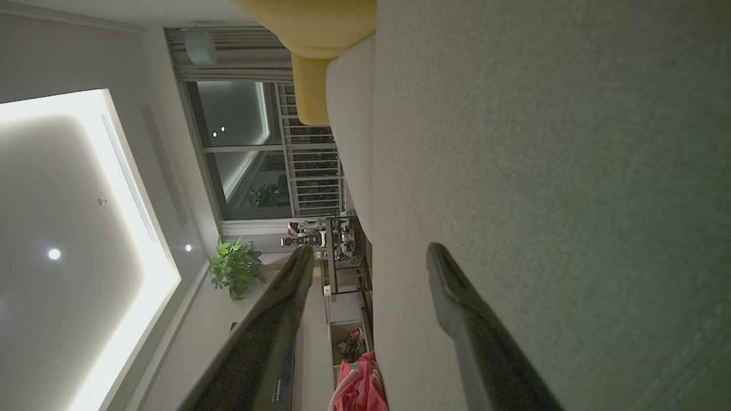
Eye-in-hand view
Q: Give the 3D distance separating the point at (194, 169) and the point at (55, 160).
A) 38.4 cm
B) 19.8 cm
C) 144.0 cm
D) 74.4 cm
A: C
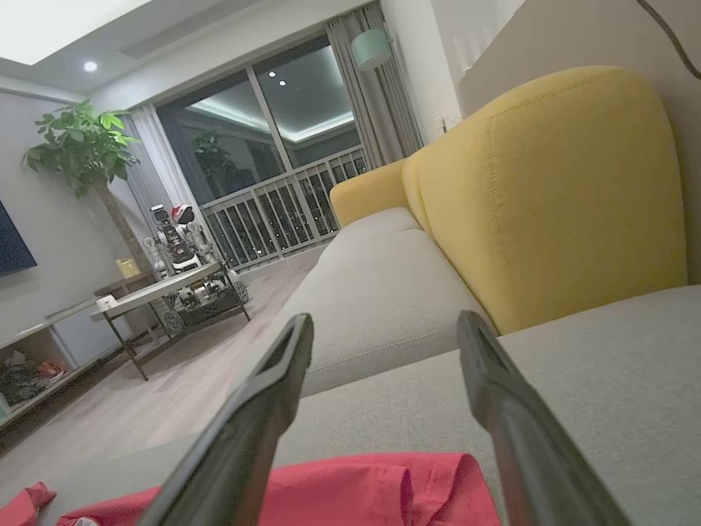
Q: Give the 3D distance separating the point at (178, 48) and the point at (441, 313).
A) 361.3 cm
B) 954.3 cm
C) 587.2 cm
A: A
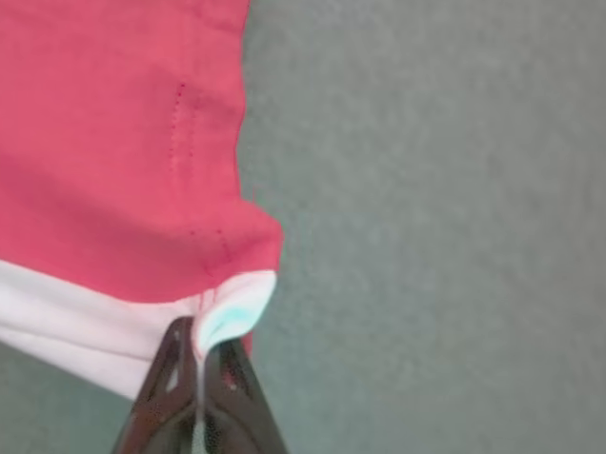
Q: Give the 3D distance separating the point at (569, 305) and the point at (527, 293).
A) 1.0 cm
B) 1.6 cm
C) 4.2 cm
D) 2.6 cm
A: D
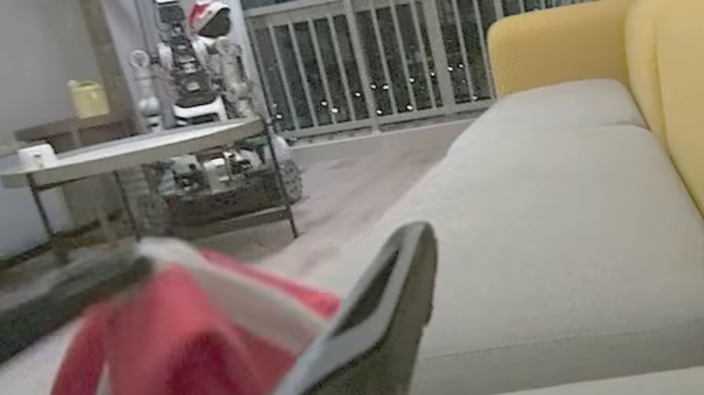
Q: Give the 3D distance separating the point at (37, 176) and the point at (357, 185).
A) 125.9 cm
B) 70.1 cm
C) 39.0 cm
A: A
